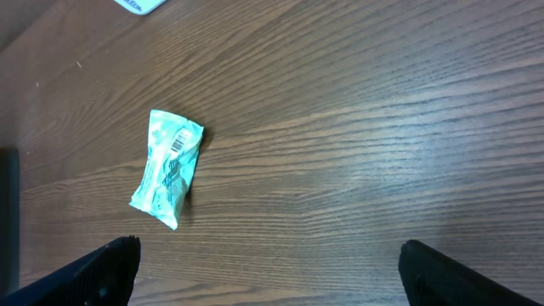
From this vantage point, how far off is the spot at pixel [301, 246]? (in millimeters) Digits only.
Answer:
262
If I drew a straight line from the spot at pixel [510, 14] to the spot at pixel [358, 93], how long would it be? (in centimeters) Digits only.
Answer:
11.5
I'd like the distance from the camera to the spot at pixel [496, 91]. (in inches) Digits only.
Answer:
7.7
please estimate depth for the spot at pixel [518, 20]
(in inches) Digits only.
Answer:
7.6
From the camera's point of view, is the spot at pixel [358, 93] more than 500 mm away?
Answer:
No.
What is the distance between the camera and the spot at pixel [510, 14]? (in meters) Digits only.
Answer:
0.195
